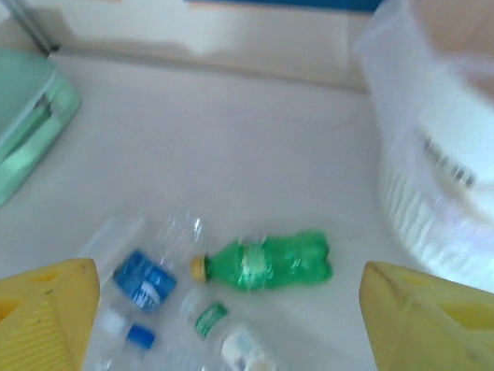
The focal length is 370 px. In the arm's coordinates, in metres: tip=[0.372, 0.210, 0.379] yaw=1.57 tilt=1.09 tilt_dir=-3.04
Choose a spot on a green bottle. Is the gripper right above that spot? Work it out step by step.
Green bottle: at (269, 261)
Spot straight below the gripper: below the picture
Error right in the picture ≈ -0.012 m
Error up in the picture ≈ 0.101 m
Picture right, in the arm's axes = (cos(yaw), sin(yaw)) = (cos(1.57), sin(1.57)) = (0.001, 1.000)
Picture up, in the arm's axes = (-sin(yaw), cos(yaw)) = (-1.000, 0.001)
Move = error right × picture right + error up × picture up = -0.012 × (0.001, 1.000) + 0.101 × (-1.000, 0.001) = (-0.101, -0.012) m
Goal = tip + move = (0.372, 0.210) + (-0.101, -0.012) = (0.271, 0.198) m
Length of the move = √((-0.101)² + (-0.012)²) = 0.102 m
Lined up (within 0.02 m)? 0.102 ≥ 0.02, so no
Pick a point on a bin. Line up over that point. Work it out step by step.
Bin: at (465, 137)
Spot straight below the gripper: below the picture
Error right in the picture ≈ 0.112 m
Error up in the picture ≈ 0.089 m
Picture right, in the arm's axes = (cos(yaw), sin(yaw)) = (cos(1.57), sin(1.57)) = (0.001, 1.000)
Picture up, in the arm's axes = (-sin(yaw), cos(yaw)) = (-1.000, 0.001)
Move = error right × picture right + error up × picture up = 0.112 × (0.001, 1.000) + 0.089 × (-1.000, 0.001) = (-0.089, 0.112) m
Goal = tip + move = (0.372, 0.210) + (-0.089, 0.112) = (0.283, 0.322) m
Length of the move = √((-0.089)² + 0.112²) = 0.143 m
Lined up before moving (within 0.02 m)? 0.143 ≥ 0.02, so no
